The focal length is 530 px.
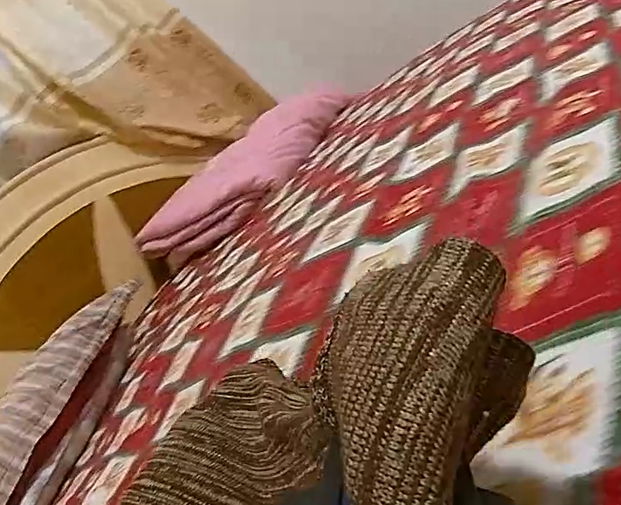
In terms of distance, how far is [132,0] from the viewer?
1754 millimetres

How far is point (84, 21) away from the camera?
1607 millimetres

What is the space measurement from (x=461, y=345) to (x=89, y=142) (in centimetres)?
159.6

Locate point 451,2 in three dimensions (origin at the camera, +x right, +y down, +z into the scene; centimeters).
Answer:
(49.4, -96.1, 177.2)

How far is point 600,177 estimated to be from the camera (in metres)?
0.282

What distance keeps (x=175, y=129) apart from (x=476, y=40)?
3.512 feet

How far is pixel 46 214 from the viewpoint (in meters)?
1.326

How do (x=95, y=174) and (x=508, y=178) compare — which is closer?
(x=508, y=178)

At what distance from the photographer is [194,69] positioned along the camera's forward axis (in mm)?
1831

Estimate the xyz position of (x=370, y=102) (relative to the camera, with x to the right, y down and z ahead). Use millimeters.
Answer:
(134, -355, 1201)

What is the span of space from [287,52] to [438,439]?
213.3cm

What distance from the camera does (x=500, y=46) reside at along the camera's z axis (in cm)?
72.8

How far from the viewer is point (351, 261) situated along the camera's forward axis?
1.626 ft

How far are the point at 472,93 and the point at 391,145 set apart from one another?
13.7 centimetres

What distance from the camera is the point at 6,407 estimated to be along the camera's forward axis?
812 mm

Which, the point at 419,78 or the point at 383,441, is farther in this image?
the point at 419,78

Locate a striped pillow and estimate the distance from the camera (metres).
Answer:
[44,418], 0.801 metres

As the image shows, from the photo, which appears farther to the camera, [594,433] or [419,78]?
[419,78]
